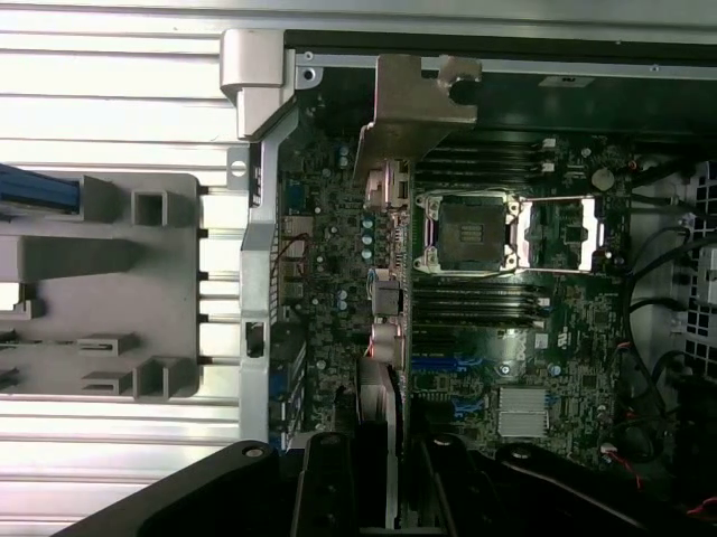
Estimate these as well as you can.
Query: Distance between the spot at (118,246) and the open CPU socket @ (465,229) please
[metres] Round it.
Result: 0.31 m
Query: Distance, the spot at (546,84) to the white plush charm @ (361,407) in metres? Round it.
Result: I can't spot any white plush charm.
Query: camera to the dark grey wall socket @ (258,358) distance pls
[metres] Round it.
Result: I can't spot any dark grey wall socket.
Query: Estimate the camera's range to the spot at (226,378). [metres] Round it.
Result: 0.42 m
Query: Point to the motherboard.
Result: (337,247)
